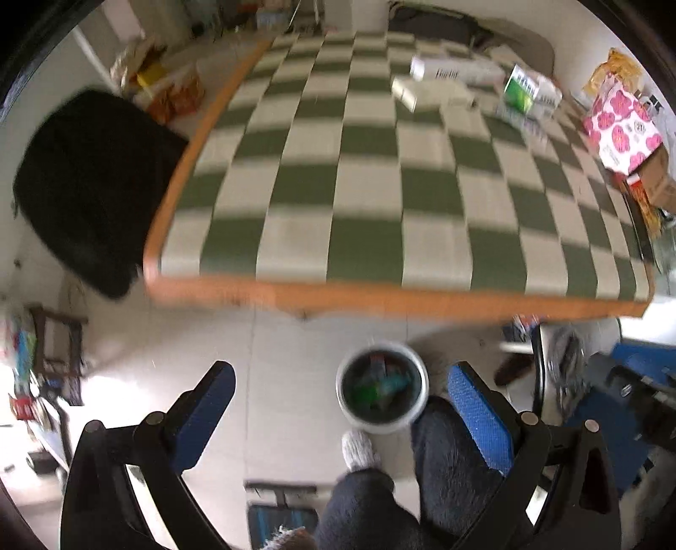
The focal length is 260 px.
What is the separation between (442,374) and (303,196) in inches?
32.76

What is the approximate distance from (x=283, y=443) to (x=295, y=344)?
0.385 m

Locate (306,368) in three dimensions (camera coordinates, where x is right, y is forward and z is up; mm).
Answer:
(-115, 891, -286)

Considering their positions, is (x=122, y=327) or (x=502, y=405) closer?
(x=502, y=405)

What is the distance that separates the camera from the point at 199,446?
0.236 feet

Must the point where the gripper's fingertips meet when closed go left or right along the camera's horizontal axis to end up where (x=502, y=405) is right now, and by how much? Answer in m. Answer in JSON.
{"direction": "right", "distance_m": 0.059}

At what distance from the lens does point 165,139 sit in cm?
60.7

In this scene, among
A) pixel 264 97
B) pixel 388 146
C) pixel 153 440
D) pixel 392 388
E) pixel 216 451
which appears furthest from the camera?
pixel 216 451

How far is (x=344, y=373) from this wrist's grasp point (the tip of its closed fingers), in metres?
0.551

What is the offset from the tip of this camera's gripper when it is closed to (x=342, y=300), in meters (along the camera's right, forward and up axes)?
(0.003, 0.116, 0.023)

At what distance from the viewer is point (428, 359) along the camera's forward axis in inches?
34.29

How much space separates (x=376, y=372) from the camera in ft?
2.478

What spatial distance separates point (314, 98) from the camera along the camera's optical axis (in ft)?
1.012

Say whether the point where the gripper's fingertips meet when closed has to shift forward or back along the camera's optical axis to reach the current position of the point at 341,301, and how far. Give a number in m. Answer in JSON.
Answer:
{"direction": "forward", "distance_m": 0.118}

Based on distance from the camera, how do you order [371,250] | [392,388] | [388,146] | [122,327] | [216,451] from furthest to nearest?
1. [122,327]
2. [216,451]
3. [392,388]
4. [388,146]
5. [371,250]

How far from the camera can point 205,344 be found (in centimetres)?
93.6

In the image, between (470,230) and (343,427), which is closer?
(470,230)

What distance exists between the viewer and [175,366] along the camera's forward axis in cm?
91.7

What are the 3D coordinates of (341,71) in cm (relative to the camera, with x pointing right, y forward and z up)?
(0.4, 33.2, 37.5)

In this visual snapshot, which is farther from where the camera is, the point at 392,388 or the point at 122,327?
the point at 122,327

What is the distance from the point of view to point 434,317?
0.250 metres

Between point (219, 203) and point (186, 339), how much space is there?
2.968ft

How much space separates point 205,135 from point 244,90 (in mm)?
126

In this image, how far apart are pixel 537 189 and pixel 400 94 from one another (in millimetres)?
239

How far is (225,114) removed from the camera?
316 millimetres

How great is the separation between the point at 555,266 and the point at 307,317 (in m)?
0.817

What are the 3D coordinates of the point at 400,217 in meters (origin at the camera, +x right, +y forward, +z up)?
(0.060, 0.242, 0.070)
